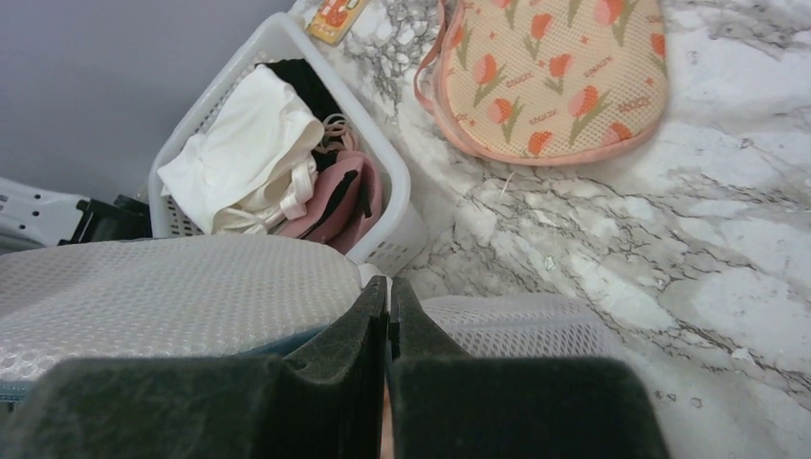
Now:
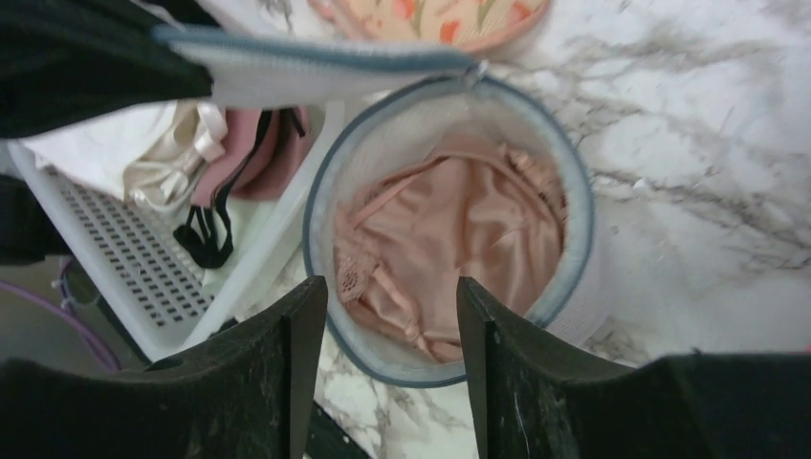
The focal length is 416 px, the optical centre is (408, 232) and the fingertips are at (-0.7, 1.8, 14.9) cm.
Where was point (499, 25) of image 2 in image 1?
[593, 143]
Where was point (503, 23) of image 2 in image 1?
[598, 142]
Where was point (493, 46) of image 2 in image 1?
[583, 163]
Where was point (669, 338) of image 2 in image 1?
out of view
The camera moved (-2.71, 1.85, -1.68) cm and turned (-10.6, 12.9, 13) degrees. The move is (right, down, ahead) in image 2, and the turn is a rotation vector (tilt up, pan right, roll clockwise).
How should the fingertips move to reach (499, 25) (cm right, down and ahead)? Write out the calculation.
Same point in image 1: (593, 143)
Lens distortion: small
Corrected for the turn = (593, 143) rotated by (10.6, -12.9, -13) degrees = (465, 38)
Disparity in x = 465 - 499 = -34 px
Pixels from centre = 465 - 408 = 57 px
Depth = (focal length * move right - pixels from centre * move ahead) / disparity = (416 * (-2.71) - 57 * (-1.68)) / (-34) = (-1127.36 - (-95.76)) / (-34) = -1031.6 / (-34) = 30.3 cm
Right of the camera = (x - centre x) * depth / focal length = (499 - 408) * 30.3 / 416 = 6.6 cm
Down from the camera = (y - centre y) * depth / focal length = (25 - 232) * 30.3 / 416 = -15.1 cm
Offset = (right, down, depth) - fingertips = (6.6, -15.1, 30.3) - (-0.7, 1.8, 14.9) = (7.3, -16.9, 15.4) cm
Is that point where the fingertips would close? no
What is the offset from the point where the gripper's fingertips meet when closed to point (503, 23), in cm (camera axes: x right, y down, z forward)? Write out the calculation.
Same point in image 1: (598, 142)
Lens distortion: small
Corrected for the turn = (598, 142) rotated by (10.6, -12.9, -13) degrees = (470, 36)
Disparity in x = 470 - 503 = -33 px
Pixels from centre = 470 - 408 = 62 px
Depth = (focal length * move right - pixels from centre * move ahead) / disparity = (416 * (-2.71) - 62 * (-1.68)) / (-33) = (-1127.36 - (-104.16)) / (-33) = -1023.2 / (-33) = 31.0 cm
Right of the camera = (x - centre x) * depth / focal length = (503 - 408) * 31.0 / 416 = 7.1 cm
Down from the camera = (y - centre y) * depth / focal length = (23 - 232) * 31.0 / 416 = -15.6 cm
Offset = (right, down, depth) - fingertips = (7.1, -15.6, 31.0) - (-0.7, 1.8, 14.9) = (7.8, -17.4, 16.1) cm
Is that point where the fingertips would close? no
